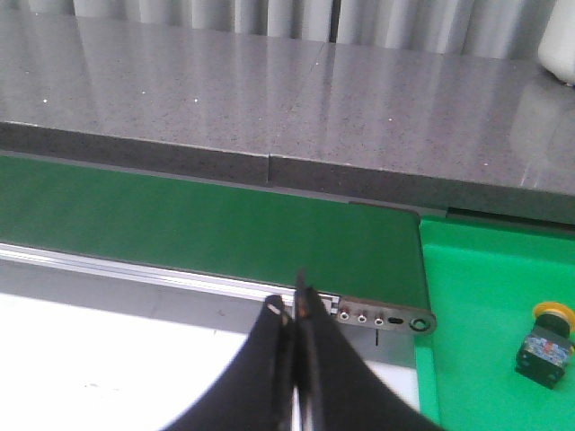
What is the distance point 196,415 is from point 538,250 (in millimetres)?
567

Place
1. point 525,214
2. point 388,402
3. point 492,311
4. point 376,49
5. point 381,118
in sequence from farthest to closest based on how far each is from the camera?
point 376,49, point 381,118, point 525,214, point 492,311, point 388,402

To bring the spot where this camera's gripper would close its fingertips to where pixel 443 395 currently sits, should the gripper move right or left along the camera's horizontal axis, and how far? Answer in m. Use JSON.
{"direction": "right", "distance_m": 0.133}

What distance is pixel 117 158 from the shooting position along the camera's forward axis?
57.4 cm

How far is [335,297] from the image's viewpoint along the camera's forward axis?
0.381 m

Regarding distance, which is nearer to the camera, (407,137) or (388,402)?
(388,402)

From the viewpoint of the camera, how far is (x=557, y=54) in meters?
0.847

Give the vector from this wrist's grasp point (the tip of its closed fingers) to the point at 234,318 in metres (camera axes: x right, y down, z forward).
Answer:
(-0.054, 0.081, 0.327)

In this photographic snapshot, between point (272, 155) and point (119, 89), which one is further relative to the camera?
point (119, 89)

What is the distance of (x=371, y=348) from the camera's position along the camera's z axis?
42.1 cm

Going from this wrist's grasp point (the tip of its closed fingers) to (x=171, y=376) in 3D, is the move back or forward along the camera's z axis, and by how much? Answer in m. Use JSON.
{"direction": "forward", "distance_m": 0.269}

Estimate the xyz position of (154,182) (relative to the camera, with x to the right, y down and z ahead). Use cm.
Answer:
(-15.1, -2.6, 51.3)

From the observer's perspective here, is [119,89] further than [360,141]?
Yes

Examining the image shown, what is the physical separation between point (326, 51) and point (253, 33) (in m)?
0.221

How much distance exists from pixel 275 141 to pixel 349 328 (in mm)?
255

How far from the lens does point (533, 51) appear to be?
1.007m

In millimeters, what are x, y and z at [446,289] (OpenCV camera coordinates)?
(179, 94, 493)

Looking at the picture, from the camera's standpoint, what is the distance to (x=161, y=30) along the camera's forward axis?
1.050 metres

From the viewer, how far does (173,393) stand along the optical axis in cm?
37.2

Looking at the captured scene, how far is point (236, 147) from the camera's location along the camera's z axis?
55.1 centimetres

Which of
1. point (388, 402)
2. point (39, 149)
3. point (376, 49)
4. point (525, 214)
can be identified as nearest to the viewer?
point (388, 402)

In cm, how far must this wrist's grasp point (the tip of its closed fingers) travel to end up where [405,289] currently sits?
29.4

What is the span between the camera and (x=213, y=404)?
6.8 centimetres

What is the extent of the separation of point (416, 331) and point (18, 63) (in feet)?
2.593

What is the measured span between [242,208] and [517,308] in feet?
1.023

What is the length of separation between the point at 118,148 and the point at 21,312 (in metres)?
0.225

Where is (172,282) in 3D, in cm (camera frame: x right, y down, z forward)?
(-10.2, 7.0, 40.3)
